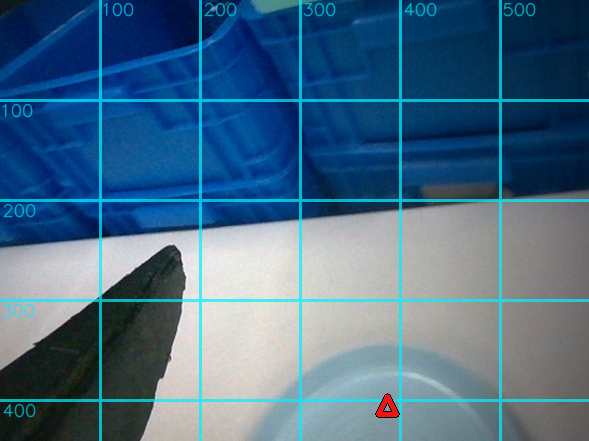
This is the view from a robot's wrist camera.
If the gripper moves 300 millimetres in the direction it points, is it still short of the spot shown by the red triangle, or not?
no
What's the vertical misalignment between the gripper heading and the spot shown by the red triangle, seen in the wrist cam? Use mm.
250 down
